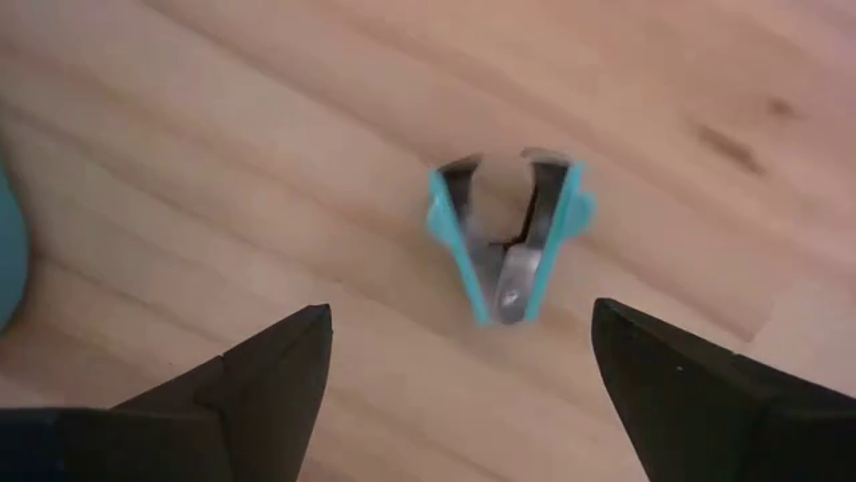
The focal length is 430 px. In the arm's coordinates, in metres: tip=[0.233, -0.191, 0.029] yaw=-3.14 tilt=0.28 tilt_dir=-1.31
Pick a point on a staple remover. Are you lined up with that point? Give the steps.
Staple remover: pixel (511, 245)
Going straight down, the gripper lands at: (464, 293)
Gap right in the picture ≈ 0.014 m
Gap up in the picture ≈ 0.016 m
Picture right, in the arm's axes = (cos(yaw), sin(yaw)) = (cos(-3.14), sin(-3.14)) = (-1.000, -0.002)
Picture up, in the arm's axes = (-sin(yaw), cos(yaw)) = (0.002, -1.000)
Move = gap right × picture right + gap up × picture up = 0.014 × (-1.000, -0.002) + 0.016 × (0.002, -1.000) = (-0.014, -0.016) m
New position = tip + move = (0.233, -0.191) + (-0.014, -0.016) = (0.219, -0.207) m
Distance to move = √((-0.014)² + (-0.016)²) = 0.021 m
Lined up (within 0.02 m)? 0.021 ≥ 0.02, so no
